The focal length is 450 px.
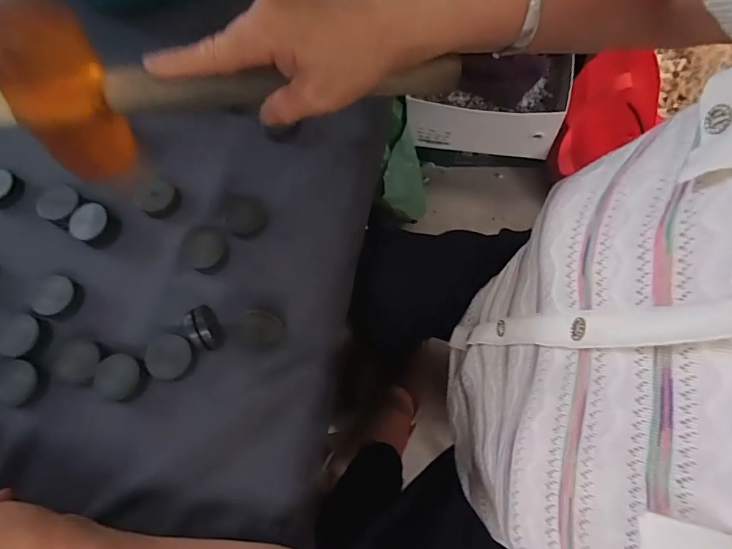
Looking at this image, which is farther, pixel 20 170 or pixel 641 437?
pixel 20 170

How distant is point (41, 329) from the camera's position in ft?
1.176

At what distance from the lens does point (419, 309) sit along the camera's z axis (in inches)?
17.74

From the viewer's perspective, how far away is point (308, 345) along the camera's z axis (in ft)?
1.113

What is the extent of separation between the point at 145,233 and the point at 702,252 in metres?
0.388

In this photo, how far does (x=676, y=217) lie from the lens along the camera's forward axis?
0.185 m

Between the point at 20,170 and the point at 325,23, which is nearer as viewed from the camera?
the point at 325,23

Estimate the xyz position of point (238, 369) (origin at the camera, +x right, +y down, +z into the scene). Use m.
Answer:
(-0.093, 0.070, 0.331)

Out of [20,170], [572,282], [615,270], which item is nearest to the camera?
[615,270]

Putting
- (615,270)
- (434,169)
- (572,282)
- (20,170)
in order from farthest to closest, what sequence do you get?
1. (434,169)
2. (20,170)
3. (572,282)
4. (615,270)

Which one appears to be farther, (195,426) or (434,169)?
(434,169)

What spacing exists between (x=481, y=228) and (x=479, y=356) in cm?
62.1

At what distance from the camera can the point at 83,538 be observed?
0.268 metres

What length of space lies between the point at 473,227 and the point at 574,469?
761mm

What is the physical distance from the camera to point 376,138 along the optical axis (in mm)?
398

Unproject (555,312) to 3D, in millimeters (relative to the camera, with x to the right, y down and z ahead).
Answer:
(107, 22, 248)

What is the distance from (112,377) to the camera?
337 mm

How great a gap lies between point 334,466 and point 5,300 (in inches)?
20.16

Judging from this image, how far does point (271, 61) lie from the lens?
0.271m

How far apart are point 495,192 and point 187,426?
80.7 centimetres

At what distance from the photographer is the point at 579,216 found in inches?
9.87

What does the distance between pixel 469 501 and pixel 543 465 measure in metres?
0.204

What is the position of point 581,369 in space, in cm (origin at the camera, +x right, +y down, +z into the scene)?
(10.9, 4.8, 22.1)
